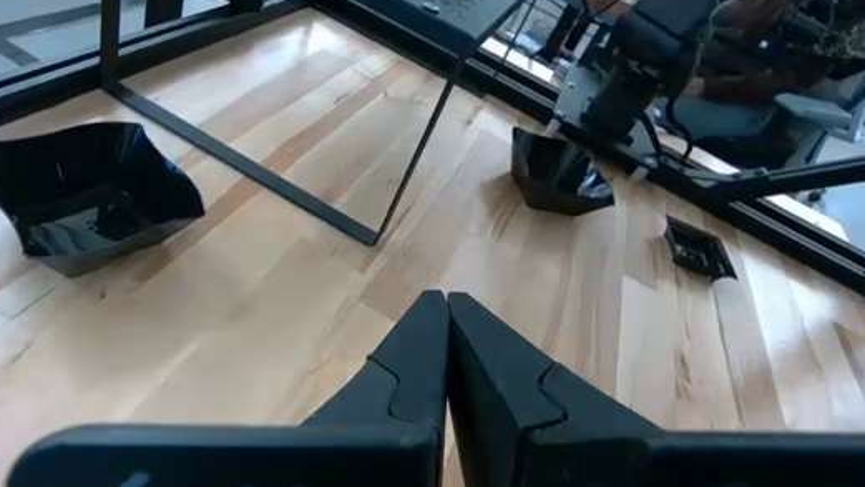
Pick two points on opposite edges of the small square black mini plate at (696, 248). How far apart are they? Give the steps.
True size ~ 6.4 cm
Edge pixels: (666, 238), (731, 264)
Size in pixels = sqrt((731 - 666)**2 + (264 - 238)**2) = 70 px
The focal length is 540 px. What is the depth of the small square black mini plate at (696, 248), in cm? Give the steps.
Depth = focal length * true size / size in pixels = 540 * 6.4 / 70 = 49.4 cm
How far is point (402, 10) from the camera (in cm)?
27.4
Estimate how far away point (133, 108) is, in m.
0.38
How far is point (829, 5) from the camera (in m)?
1.33
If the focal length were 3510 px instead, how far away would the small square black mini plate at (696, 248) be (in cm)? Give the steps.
Depth = focal length * true size / size in pixels = 3510 * 6.4 / 70 = 320.9 cm
